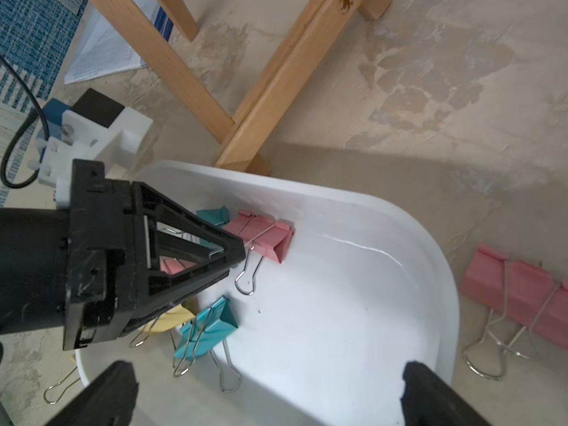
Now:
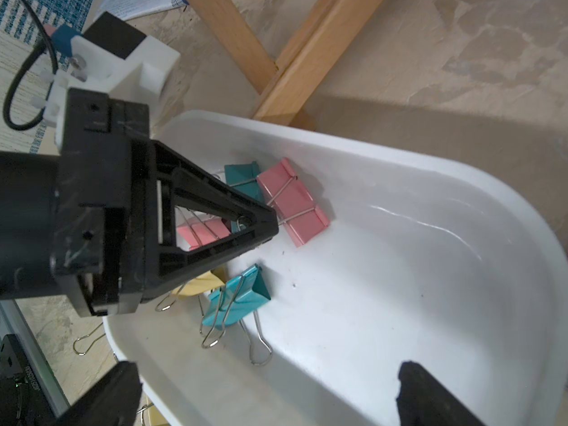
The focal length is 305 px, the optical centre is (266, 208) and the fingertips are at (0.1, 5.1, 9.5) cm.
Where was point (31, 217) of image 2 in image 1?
[41, 261]
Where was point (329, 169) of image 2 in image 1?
[283, 207]
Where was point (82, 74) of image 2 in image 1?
[70, 139]
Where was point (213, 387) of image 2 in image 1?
[186, 417]
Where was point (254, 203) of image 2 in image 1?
[224, 233]
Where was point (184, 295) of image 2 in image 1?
[156, 331]
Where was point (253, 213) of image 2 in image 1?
[223, 242]
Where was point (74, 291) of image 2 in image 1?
[74, 318]
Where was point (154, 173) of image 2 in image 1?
[140, 210]
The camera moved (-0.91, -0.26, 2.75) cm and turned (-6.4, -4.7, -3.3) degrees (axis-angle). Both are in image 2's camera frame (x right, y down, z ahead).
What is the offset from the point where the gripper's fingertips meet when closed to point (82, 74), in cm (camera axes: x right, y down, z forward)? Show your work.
In image 1: (70, 139)
Lens distortion: small, but non-square pixels can throw off triangulation
Depth by eye ≈ 15.5 cm
Right of the camera ≈ -9.4 cm
Down from the camera ≈ -6.4 cm
From the fingertips = (right, down, depth) − fingertips = (-9.4, -6.4, 15.5) − (0.1, 5.1, 9.5) = (-9.5, -11.5, 6.0) cm
Is that point where the fingertips would close? no
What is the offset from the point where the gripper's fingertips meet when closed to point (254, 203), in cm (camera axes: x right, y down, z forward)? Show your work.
In image 1: (224, 233)
Lens distortion: small
Corrected for the turn = (224, 233) rotated by (6.4, 4.7, 3.3) degrees = (249, 197)
Parallax in y = 197 − 203 = -6 px, too small to triangulate
Depth by eye ≈ 16.8 cm
Right of the camera = (x − centre x) × depth ÷ focal length = (254 − 266) × 16.8 ÷ 305 = -0.7 cm
Down from the camera = (y − centre y) × depth ÷ focal length = (203 − 208) × 16.8 ÷ 305 = -0.3 cm
From the fingertips = (right, down, depth) − fingertips = (-0.7, -0.3, 16.8) − (0.1, 5.1, 9.5) = (-0.8, -5.4, 7.3) cm
Is that point where the fingertips would close? no
